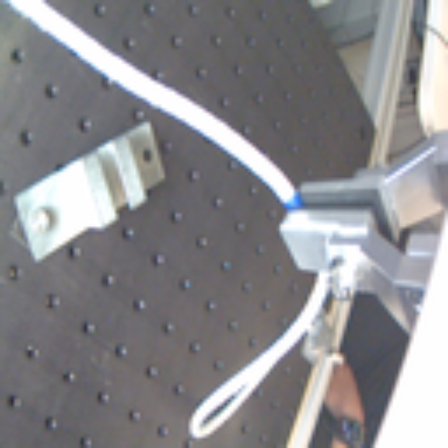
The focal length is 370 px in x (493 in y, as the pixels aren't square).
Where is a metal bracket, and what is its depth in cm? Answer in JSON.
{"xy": [89, 194], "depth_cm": 18.3}
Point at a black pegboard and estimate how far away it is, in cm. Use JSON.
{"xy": [113, 341], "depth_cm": 21.7}
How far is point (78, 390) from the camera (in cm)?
20.3
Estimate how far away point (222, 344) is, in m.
0.269
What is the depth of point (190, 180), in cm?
25.2
